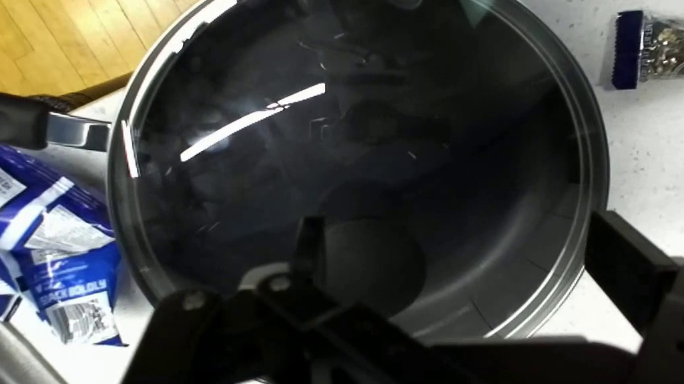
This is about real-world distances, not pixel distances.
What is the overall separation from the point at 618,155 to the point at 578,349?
286 mm

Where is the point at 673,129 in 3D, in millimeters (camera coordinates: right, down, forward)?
(225, -43, 320)

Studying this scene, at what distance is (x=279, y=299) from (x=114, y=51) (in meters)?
1.213

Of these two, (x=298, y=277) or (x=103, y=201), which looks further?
(x=103, y=201)

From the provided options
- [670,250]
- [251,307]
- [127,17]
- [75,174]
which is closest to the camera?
[251,307]

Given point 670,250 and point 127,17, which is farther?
point 127,17

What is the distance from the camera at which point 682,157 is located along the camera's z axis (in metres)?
0.328

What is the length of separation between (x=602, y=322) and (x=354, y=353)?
0.379 metres

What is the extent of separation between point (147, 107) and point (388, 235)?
14.4cm

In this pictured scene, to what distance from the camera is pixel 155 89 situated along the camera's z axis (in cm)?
25.4

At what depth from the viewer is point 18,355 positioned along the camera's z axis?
408mm

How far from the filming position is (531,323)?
1.010 ft

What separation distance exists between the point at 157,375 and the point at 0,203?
257mm

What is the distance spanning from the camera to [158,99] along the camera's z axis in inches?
10.20

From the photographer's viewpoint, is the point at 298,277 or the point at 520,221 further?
the point at 520,221

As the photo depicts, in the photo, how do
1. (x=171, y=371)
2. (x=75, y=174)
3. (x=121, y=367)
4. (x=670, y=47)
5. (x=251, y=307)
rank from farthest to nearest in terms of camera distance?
(x=121, y=367)
(x=75, y=174)
(x=670, y=47)
(x=251, y=307)
(x=171, y=371)

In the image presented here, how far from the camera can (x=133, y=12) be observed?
1113 mm

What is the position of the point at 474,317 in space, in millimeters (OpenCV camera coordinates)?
(92, 87, 337)

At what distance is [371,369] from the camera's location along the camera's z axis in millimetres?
81

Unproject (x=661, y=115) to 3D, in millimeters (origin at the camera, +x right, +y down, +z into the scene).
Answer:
(214, -51, 316)

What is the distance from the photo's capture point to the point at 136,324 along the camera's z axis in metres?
0.394

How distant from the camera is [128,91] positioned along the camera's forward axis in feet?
0.826

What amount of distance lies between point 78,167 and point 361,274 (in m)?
0.222
